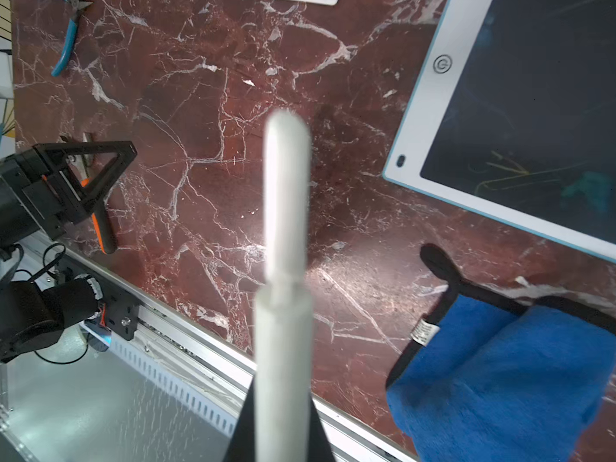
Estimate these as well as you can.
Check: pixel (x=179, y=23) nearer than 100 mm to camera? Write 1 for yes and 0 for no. 0
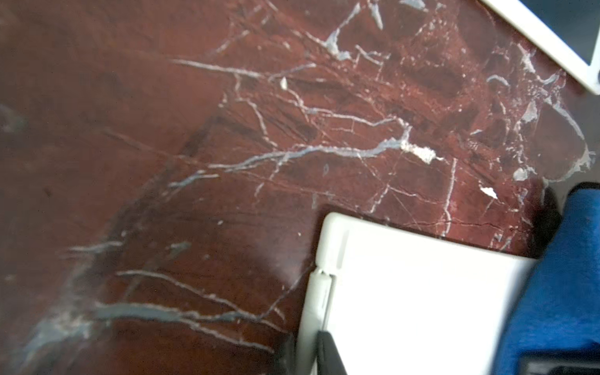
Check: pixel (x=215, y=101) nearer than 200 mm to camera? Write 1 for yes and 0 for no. 1
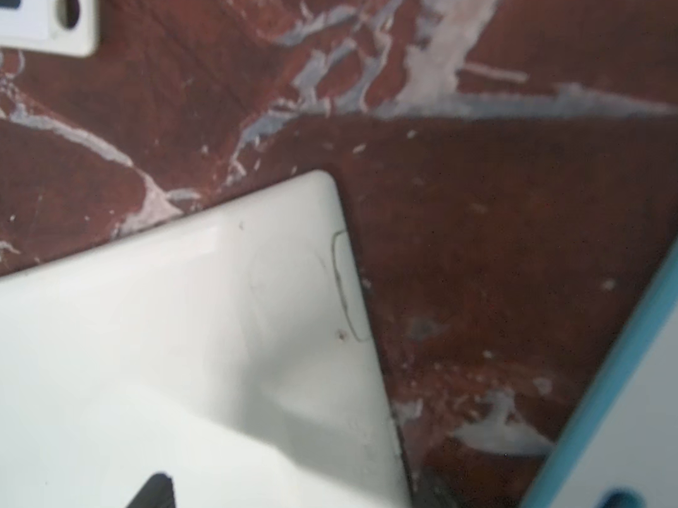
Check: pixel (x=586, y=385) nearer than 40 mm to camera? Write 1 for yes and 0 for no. 0
